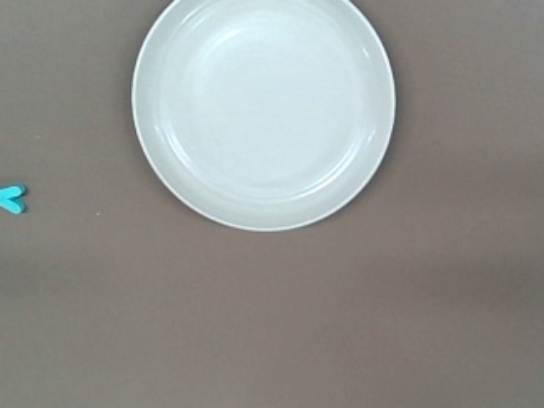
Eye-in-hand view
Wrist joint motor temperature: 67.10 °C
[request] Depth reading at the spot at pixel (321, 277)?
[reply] 55.0 cm
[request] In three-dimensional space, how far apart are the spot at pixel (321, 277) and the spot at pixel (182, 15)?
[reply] 23.9 cm
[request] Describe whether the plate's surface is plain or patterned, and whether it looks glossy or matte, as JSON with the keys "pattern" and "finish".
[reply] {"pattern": "plain", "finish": "glossy"}
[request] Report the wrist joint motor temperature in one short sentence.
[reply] The wrist joint motor temperature is 67.10 °C.
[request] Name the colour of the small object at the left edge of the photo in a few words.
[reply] Bright turquoise blue
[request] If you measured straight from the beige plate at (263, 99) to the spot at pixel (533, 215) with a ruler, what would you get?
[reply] 24.4 cm
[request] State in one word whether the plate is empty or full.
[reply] Empty
